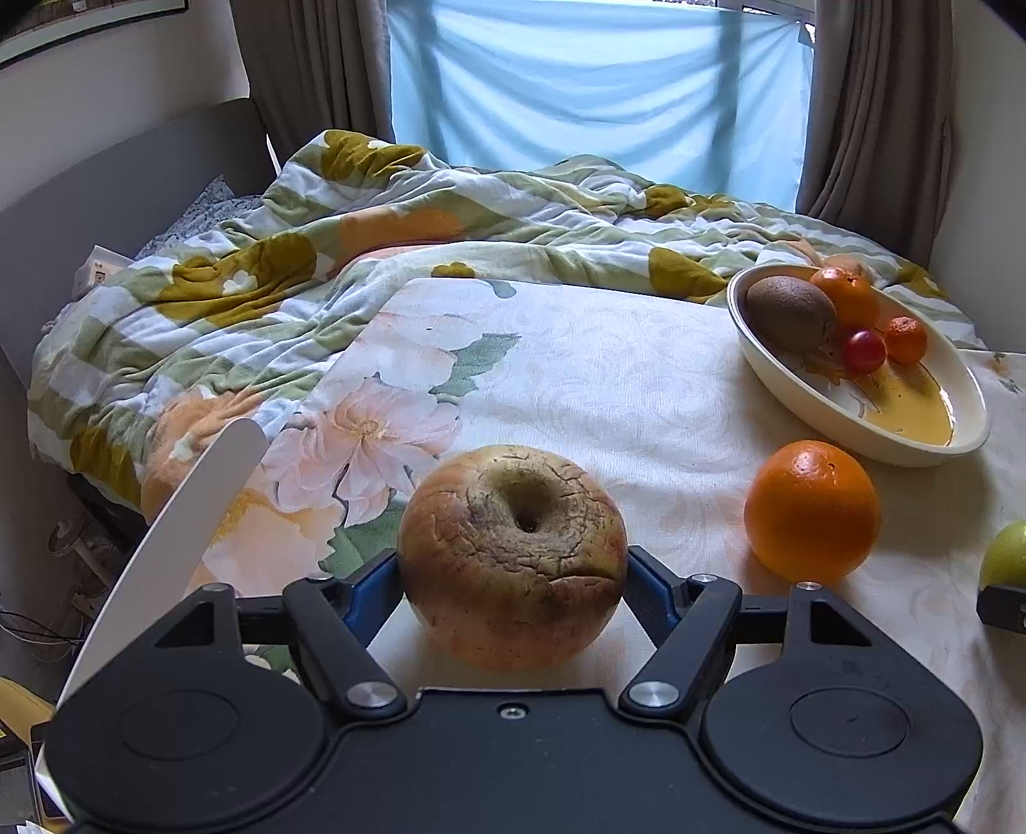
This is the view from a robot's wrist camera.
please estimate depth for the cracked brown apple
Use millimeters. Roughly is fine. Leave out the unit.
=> 114
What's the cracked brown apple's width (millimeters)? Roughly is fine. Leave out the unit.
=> 58
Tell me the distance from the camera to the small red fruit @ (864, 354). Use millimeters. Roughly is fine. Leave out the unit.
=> 235
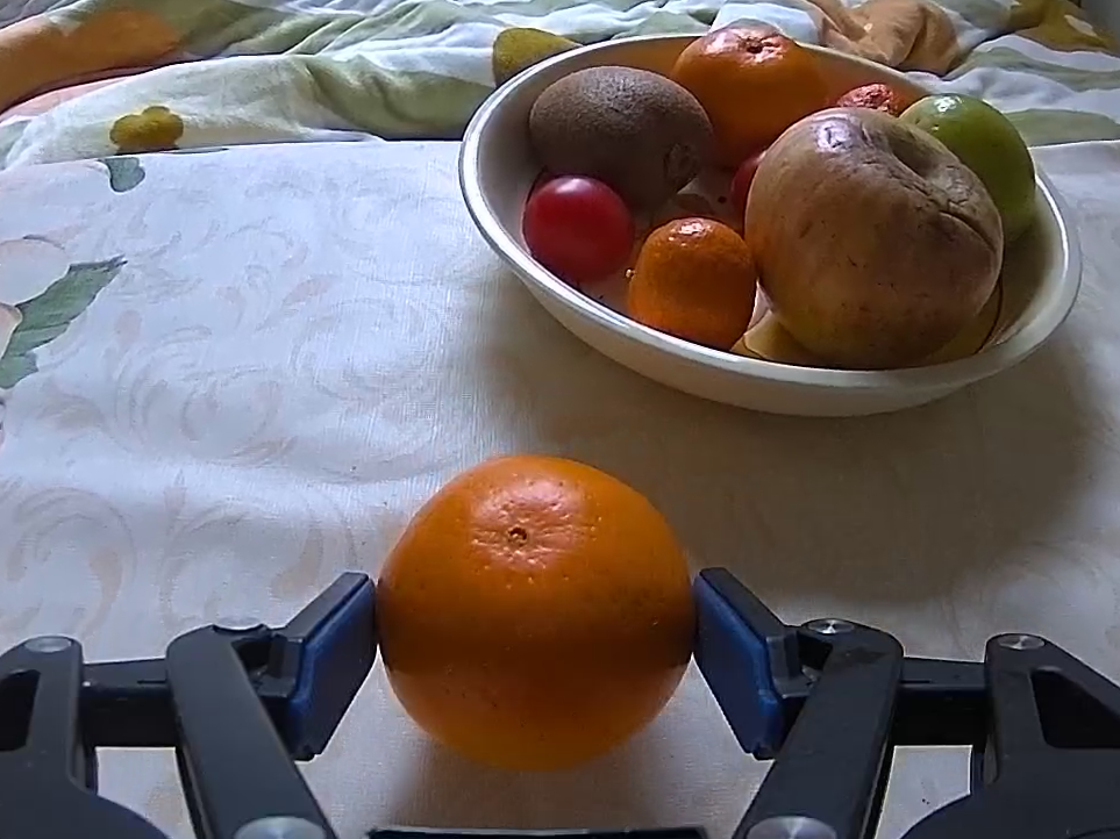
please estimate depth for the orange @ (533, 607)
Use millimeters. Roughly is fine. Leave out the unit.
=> 126
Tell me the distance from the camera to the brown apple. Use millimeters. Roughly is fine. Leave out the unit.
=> 187
